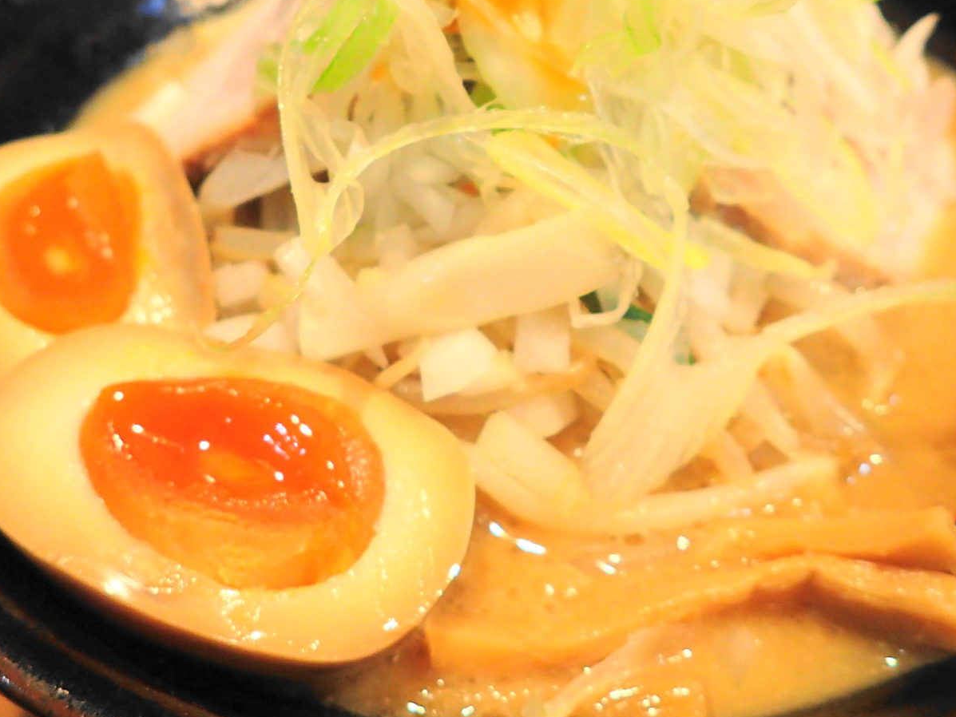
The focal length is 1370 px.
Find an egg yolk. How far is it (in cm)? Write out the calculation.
Pixel: (238, 476)
Edge pixels: (81, 433), (375, 516)
Size in pixels = √((375 − 81)² + (516 − 433)²) = 305 px
Real size ≈ 3.2 cm
Depth = focal length × real size / size in pixels = 1370 × 3.2 / 305 = 14.4 cm
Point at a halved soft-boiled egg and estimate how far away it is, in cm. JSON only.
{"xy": [225, 494], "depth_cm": 14.2}
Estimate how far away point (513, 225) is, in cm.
16.2
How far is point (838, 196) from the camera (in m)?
0.183
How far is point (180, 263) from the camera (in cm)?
17.2
